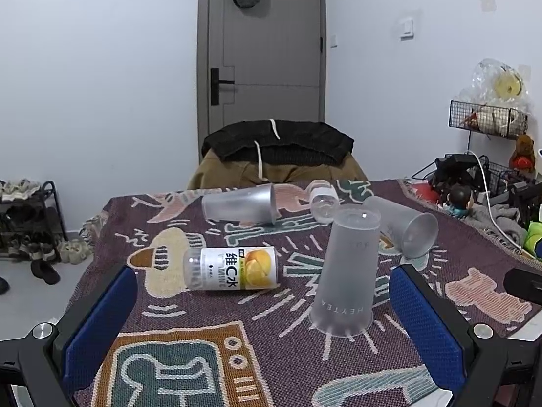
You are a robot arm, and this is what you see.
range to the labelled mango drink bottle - 39.4 centimetres
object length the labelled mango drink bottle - 12.8 centimetres
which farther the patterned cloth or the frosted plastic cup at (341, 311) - the frosted plastic cup
